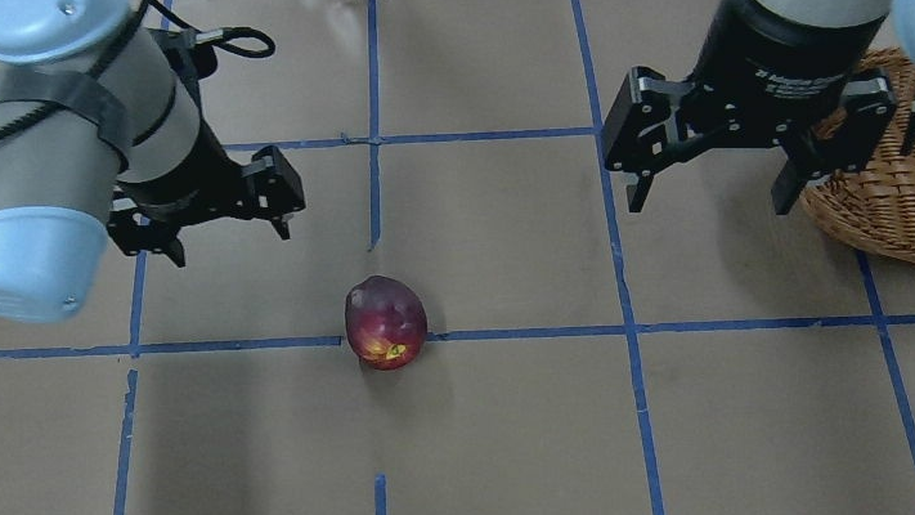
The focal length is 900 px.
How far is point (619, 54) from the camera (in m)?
1.009
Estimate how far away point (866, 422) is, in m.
0.828
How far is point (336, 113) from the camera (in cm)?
99.7
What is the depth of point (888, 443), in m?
0.815
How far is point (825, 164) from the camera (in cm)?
53.4
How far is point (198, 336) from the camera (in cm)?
89.9
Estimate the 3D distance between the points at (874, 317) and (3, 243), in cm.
79.7
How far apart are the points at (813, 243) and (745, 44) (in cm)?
54.3
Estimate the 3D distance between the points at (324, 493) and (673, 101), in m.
0.468
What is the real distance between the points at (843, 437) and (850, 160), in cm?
38.9
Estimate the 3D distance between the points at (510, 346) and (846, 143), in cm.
38.7
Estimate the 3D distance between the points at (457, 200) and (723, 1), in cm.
50.8
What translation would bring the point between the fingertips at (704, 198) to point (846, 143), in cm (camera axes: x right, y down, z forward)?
6.3, -2.4, -5.2
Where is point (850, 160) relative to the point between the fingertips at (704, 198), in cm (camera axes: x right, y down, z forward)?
6.1, -1.2, -6.0
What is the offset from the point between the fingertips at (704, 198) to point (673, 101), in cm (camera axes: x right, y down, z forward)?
-4.9, -4.0, -8.2
